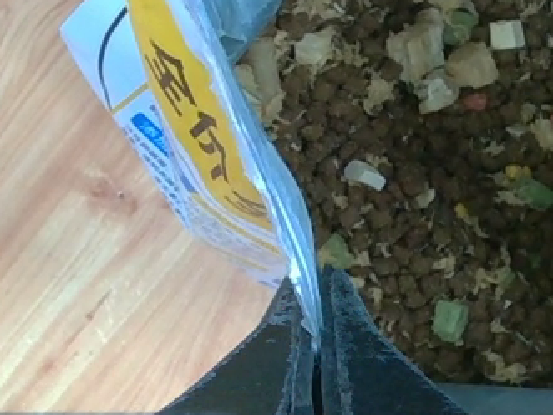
the spot at pixel (353, 74) z-depth: 0.29 metres.
camera-to-spot at pixel (211, 312) distance: 0.40 metres.
the spot at pixel (522, 357) to the spot at pixel (14, 343) straight line: 0.27 metres.
measured depth of the spot at pixel (14, 343): 0.40 metres.
range to the spot at pixel (522, 357): 0.29 metres.
the spot at pixel (288, 317) or the spot at pixel (360, 399) farther away: The spot at pixel (288, 317).
distance camera to the spot at pixel (303, 34): 0.29 metres.
the spot at pixel (303, 34)–the spot at pixel (211, 312) distance: 0.17 metres.
